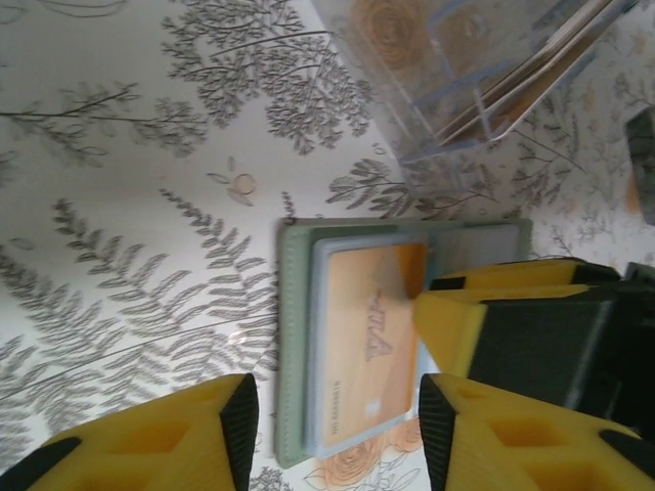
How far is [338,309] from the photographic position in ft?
0.539

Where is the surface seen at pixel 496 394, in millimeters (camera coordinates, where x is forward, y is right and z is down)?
(76, 32, 29)

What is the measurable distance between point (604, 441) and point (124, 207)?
13.1cm

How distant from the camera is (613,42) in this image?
25.3 cm

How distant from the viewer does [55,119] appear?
0.111 meters

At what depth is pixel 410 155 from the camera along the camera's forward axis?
7.10 inches

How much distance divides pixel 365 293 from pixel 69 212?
0.111 m

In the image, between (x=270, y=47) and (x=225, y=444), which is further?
(x=270, y=47)

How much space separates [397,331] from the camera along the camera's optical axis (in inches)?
7.24

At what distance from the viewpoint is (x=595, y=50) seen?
0.243m

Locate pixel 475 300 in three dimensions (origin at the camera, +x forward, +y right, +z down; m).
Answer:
(0.142, 0.051, 0.019)

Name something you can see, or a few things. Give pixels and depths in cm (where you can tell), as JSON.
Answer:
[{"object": "pale grey-green card holder", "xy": [293, 337], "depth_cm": 15.7}, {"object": "clear acrylic stand", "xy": [482, 72]}, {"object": "tan credit card", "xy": [363, 337], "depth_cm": 17.4}]

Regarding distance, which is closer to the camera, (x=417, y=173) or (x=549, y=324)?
(x=549, y=324)

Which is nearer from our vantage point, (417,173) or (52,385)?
(52,385)

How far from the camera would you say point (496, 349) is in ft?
0.435

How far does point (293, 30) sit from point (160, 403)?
0.128 meters

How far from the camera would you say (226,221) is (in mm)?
142

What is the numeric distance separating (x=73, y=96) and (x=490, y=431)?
13.2 centimetres
